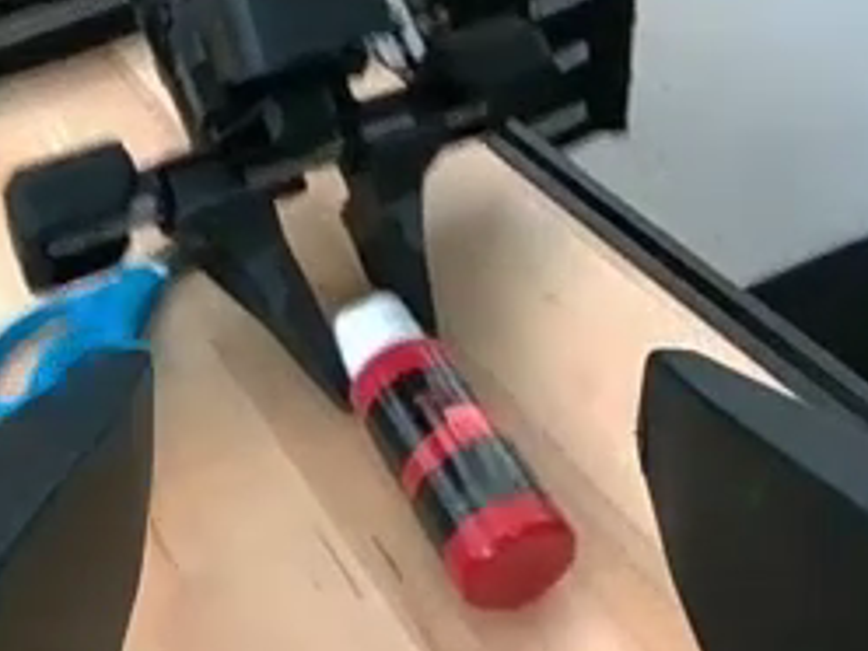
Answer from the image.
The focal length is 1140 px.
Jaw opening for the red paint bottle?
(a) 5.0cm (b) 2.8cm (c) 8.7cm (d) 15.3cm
b
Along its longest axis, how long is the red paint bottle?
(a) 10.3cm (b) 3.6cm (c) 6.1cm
a
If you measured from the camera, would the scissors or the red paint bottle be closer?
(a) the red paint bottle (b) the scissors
a
